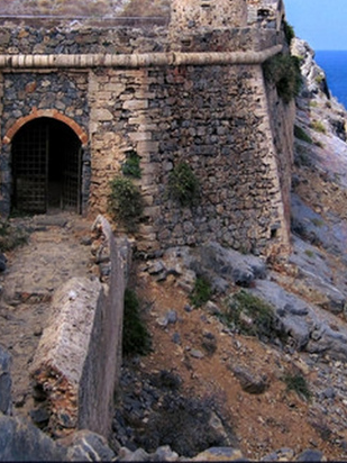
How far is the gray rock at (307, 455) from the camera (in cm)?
737.5
